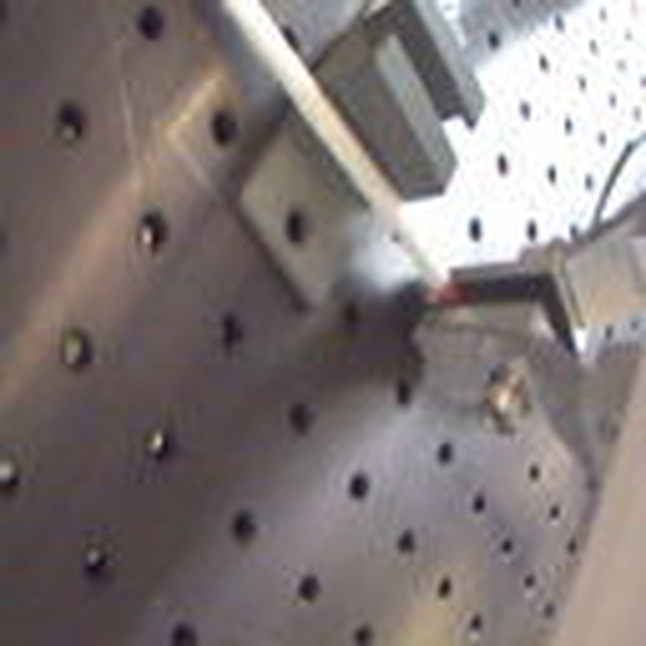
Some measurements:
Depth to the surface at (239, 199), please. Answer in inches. Depth: 4.5 in.
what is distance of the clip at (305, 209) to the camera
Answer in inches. About 4.8 in.
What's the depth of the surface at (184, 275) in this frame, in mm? Depth: 110 mm.
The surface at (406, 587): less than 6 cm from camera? No.
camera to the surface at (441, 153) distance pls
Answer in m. Estimated at 0.117 m.
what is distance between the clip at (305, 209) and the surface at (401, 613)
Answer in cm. 9.5 cm
